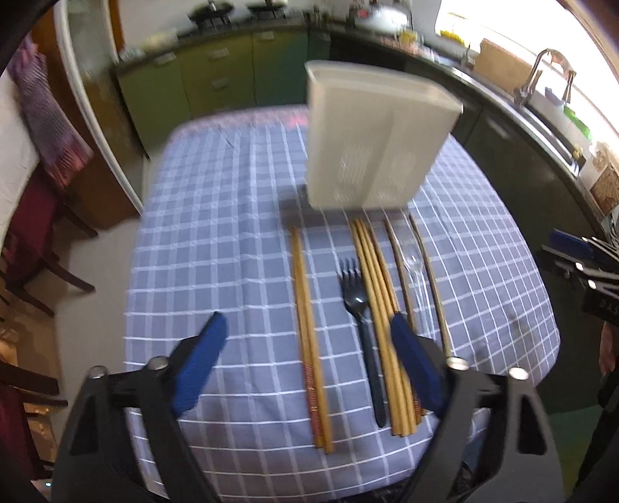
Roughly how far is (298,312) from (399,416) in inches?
5.72

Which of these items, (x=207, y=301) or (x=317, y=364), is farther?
(x=207, y=301)

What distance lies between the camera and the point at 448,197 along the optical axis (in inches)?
12.63

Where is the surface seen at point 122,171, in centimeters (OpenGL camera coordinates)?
(-90.9, 40.1, -86.1)

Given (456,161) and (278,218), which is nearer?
(278,218)

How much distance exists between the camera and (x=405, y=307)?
234 millimetres

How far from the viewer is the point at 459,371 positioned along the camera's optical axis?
0.208ft

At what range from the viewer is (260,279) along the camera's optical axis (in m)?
0.240

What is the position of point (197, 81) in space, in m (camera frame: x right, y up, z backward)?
(-0.698, 1.090, -1.100)

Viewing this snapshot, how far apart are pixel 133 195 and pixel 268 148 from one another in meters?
1.057

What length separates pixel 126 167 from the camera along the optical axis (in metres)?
0.956

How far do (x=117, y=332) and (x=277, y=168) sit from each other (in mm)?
1104

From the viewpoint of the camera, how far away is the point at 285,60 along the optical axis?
124.0 cm

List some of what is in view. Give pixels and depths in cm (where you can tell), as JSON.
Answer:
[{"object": "clear plastic spoon", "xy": [416, 271]}, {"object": "white slotted utensil holder", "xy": [371, 139], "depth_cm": 18.8}, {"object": "blue checked tablecloth", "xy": [217, 232], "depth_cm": 26.6}, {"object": "black plastic fork", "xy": [360, 317], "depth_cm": 22.3}]

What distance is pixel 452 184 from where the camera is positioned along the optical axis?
1.113ft

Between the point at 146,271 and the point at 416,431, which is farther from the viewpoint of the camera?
the point at 146,271

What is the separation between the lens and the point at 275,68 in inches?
50.05

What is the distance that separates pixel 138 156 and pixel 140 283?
150.1 cm
